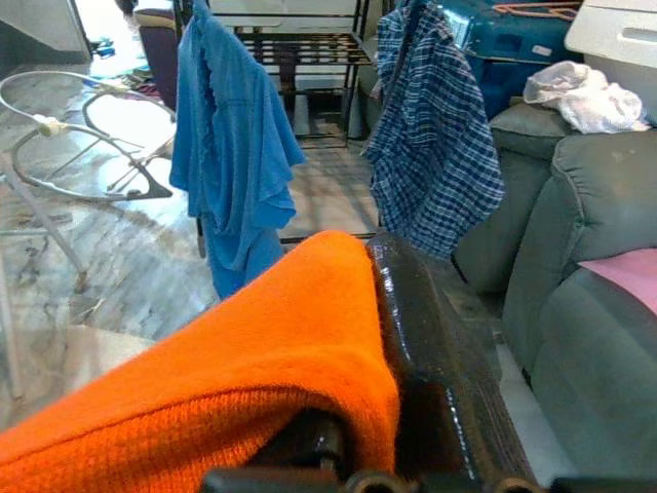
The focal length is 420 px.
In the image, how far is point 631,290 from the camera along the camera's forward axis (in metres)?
0.63

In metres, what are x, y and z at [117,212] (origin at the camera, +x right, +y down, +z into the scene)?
(-0.743, -0.099, 1.465)

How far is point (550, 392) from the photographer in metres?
0.84

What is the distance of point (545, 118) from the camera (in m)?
0.84

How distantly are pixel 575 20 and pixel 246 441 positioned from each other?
1085 mm

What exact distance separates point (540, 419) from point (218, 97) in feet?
3.08

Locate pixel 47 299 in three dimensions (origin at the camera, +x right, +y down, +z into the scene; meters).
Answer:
(-0.775, 0.163, 1.147)

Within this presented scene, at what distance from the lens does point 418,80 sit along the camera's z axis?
69.4cm

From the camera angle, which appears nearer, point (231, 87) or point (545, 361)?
point (231, 87)

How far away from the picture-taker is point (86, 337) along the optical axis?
1.06 metres

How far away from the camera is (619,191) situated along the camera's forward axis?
696 millimetres

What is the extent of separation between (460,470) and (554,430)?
0.99 metres

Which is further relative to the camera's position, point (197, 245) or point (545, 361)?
point (197, 245)

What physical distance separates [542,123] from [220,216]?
2.163 feet

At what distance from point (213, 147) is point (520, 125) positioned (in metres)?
0.63

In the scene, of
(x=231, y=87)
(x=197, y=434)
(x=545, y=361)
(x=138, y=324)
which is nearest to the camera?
(x=197, y=434)

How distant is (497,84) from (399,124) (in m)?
0.37

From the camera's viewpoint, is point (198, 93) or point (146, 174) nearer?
point (198, 93)

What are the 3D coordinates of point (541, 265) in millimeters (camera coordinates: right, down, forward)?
(433, 51, 844)

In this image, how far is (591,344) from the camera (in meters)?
0.68

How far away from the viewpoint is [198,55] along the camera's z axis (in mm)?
630

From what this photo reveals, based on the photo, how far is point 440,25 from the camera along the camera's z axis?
0.66 metres

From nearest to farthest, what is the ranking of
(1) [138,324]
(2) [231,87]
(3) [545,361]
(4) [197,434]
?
(4) [197,434]
(2) [231,87]
(3) [545,361]
(1) [138,324]
